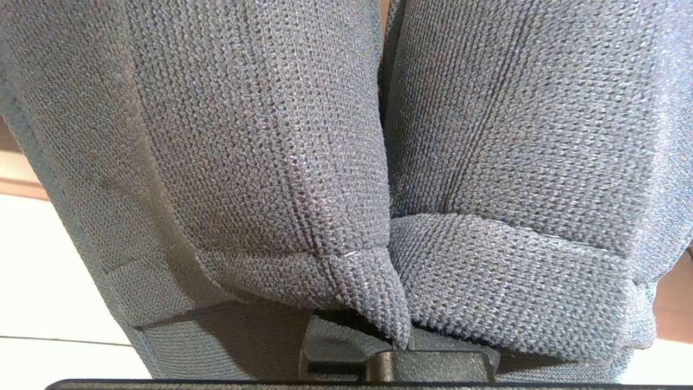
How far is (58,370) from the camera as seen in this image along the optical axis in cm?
41.3

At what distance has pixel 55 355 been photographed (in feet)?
1.384

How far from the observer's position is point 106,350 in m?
0.431

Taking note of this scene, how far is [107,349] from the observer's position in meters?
0.434
